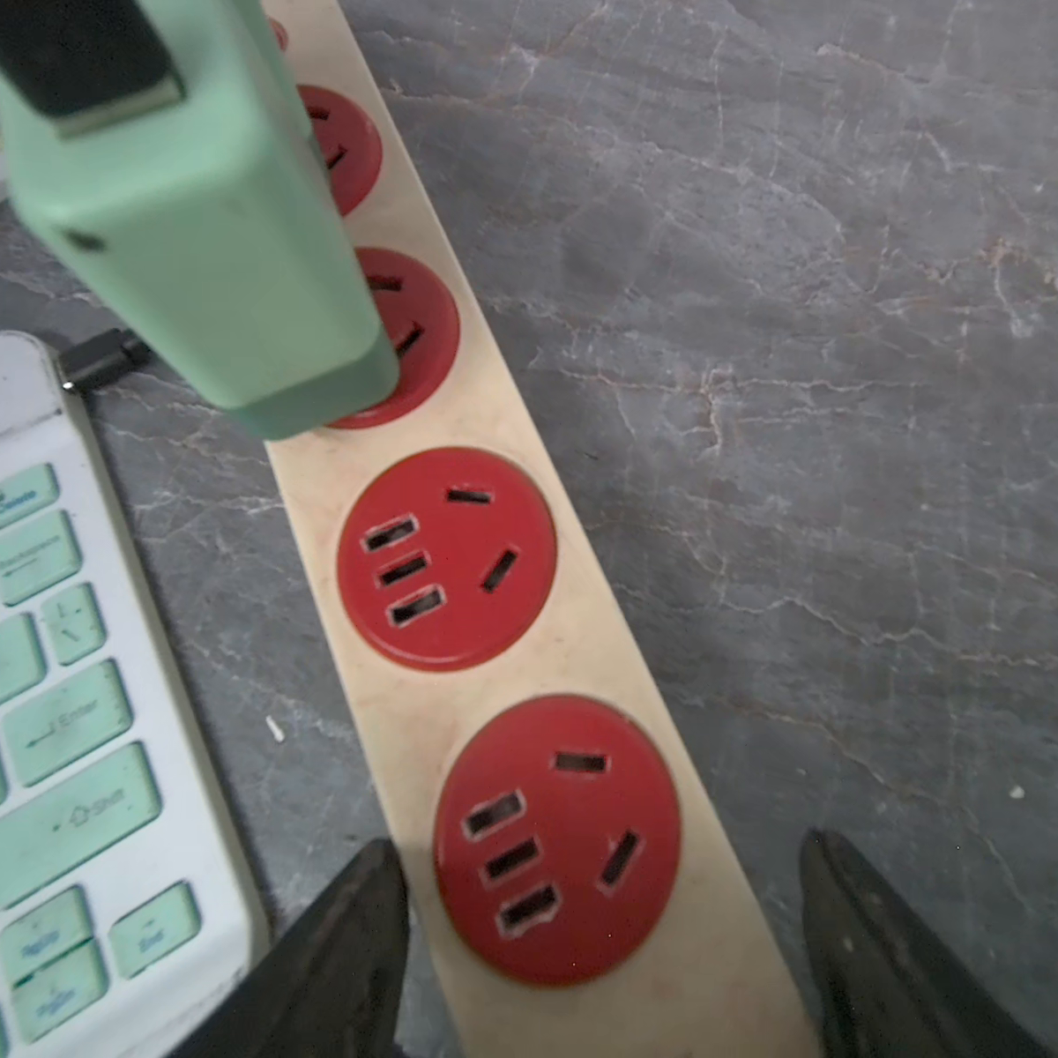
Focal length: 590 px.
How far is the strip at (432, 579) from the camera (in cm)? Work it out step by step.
Real size ≈ 4.3 cm
Edges: (325, 629), (574, 514)
Apparent size = √((574 - 325)² + (629 - 514)²) = 274 px
Depth = focal length · real size / apparent size = 590 · 4.3 / 274 = 9.3 cm
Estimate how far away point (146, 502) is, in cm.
13.3
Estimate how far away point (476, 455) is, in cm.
10.2
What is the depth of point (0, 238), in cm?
15.3
